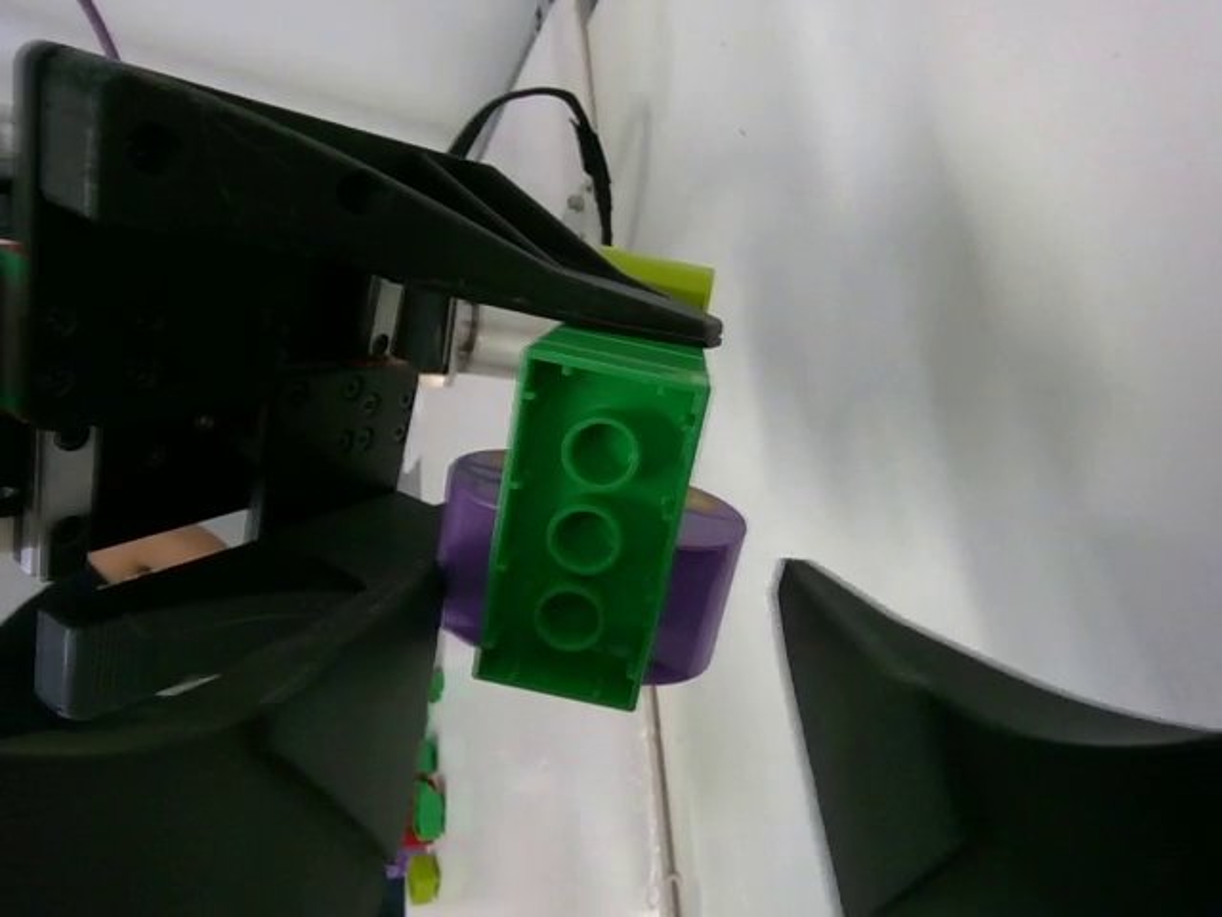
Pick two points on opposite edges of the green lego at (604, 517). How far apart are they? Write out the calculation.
Actual size: about 3.1 cm
Edge pixels: (503, 495), (676, 533)
Size in pixels = sqrt((676 - 503)^2 + (533 - 495)^2) = 177 px
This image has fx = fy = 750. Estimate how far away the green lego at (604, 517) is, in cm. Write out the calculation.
Distance = focal length * actual size / size in pixels = 750 * 3.1 / 177 = 13.1 cm
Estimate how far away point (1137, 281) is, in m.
0.194
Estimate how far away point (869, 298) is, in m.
0.280
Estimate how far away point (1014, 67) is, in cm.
23.1
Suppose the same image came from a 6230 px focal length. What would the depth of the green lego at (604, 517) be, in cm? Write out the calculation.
Distance = focal length * actual size / size in pixels = 6230 * 3.1 / 177 = 109.1 cm
